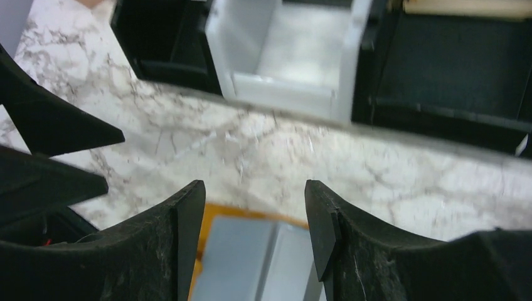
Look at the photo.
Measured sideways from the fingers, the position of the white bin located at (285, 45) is 1.0 inches right.
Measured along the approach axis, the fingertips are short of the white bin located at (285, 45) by 7.0 inches.
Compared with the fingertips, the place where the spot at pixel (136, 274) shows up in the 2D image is lower.
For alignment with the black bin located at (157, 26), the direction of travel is left.
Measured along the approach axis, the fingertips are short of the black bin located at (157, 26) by 8.5 inches.
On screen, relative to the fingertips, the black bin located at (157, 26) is higher.
